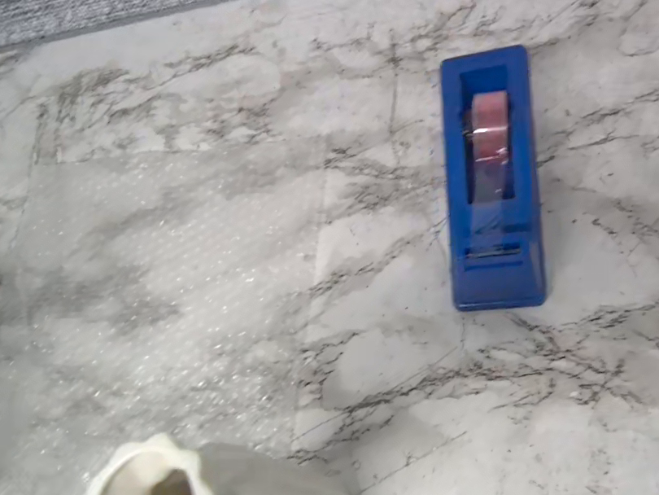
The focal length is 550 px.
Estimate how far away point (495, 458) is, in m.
0.344
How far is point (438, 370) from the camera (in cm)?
37.3
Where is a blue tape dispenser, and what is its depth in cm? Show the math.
Position in the image: (486, 87)
Edge pixels: (480, 53), (501, 308)
Size in pixels = sqrt((501 - 480)^2 + (308 - 53)^2) = 256 px
Real size: about 16.2 cm
Depth = focal length * real size / size in pixels = 550 * 16.2 / 256 = 34.8 cm
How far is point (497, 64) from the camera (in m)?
0.366
